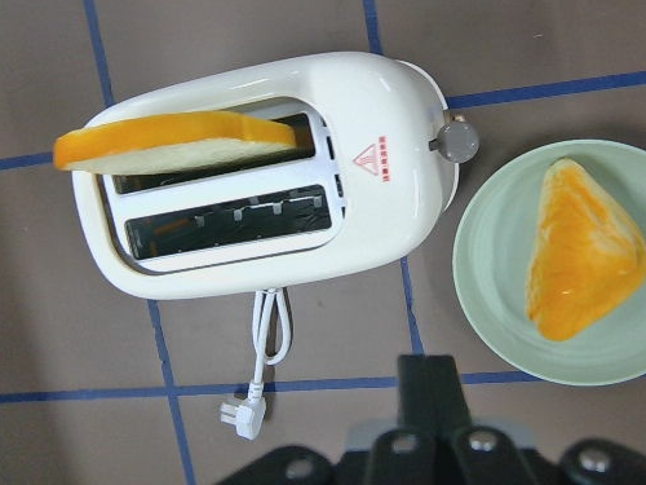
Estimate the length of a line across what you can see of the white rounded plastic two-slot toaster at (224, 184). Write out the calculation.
Physical span ≈ 24.6 cm
Opposite edges: (79, 214), (474, 135)
Apparent span = √((474 − 79)² + (214 − 135)²) = 403 px
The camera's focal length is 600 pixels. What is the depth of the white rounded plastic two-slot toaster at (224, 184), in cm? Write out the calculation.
Depth = focal length × physical span ÷ apparent span = 600 × 24.6 ÷ 403 = 36.6 cm
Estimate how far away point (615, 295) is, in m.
0.446
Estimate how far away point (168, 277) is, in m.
0.364
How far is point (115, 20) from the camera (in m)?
0.517
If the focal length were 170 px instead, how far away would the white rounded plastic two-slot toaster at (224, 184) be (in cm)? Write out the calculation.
Depth = focal length × physical span ÷ apparent span = 170 × 24.6 ÷ 403 = 10.4 cm
